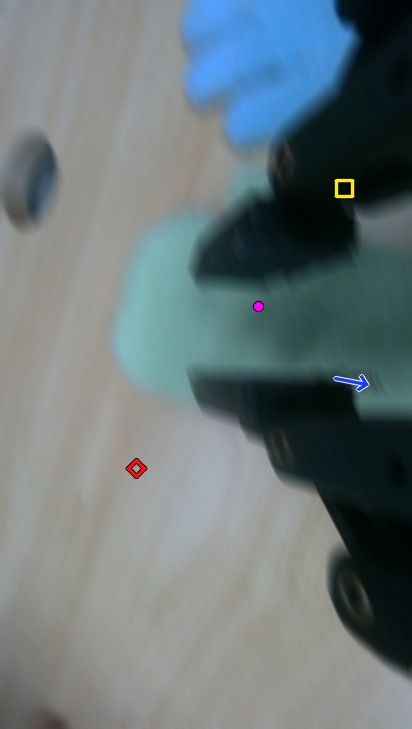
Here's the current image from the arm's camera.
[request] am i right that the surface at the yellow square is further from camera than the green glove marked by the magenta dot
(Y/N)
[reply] N
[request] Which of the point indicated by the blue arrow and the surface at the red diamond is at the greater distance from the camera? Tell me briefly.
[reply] The surface at the red diamond is deeper.
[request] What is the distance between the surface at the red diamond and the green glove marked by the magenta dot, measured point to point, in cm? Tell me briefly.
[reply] Straight line: 10.2 centimetres.
